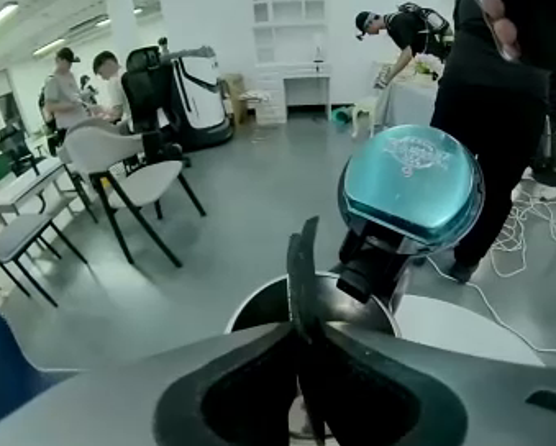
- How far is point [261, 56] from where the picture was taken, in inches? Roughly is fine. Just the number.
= 128
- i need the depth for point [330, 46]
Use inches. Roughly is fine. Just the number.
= 122
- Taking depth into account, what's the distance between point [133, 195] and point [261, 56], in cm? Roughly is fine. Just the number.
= 310
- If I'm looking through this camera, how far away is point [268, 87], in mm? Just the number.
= 3286
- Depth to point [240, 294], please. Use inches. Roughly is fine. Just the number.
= 51
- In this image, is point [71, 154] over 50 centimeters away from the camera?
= Yep
